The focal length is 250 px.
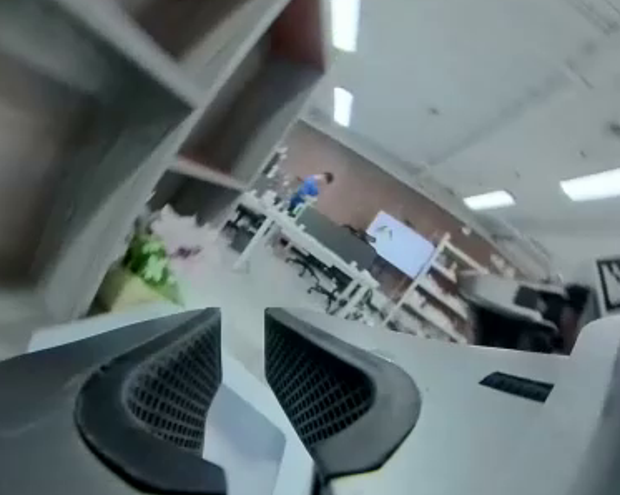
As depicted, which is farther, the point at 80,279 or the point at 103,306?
the point at 103,306

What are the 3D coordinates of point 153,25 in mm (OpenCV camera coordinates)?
(-164, -248, 171)

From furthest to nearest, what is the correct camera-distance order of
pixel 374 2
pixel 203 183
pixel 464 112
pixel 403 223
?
pixel 403 223 → pixel 464 112 → pixel 374 2 → pixel 203 183

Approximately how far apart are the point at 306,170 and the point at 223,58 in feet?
16.695

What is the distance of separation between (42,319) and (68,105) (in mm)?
278

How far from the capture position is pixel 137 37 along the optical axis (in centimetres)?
9.1

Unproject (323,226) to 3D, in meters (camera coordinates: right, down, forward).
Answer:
(0.132, -0.198, 2.481)

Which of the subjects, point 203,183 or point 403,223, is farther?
point 403,223

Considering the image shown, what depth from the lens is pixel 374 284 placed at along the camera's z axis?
2.606 meters

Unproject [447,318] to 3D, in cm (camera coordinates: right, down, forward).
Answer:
(275.0, 145.6, 504.2)

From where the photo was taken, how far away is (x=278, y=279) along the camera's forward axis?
131.01 inches

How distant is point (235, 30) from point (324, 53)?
241 mm

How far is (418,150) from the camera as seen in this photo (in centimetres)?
425.6

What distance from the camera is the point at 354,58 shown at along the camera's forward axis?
2670 mm

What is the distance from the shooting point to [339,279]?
158.04 inches

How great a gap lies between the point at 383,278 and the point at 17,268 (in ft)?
18.150

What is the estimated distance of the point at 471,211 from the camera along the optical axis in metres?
4.978

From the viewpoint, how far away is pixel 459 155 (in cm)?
326.6

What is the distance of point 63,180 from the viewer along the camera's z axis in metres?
0.202

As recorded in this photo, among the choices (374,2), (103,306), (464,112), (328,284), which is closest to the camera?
(103,306)

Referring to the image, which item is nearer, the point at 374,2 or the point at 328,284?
the point at 374,2

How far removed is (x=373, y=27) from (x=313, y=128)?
10.116ft

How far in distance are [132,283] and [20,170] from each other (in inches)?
8.74
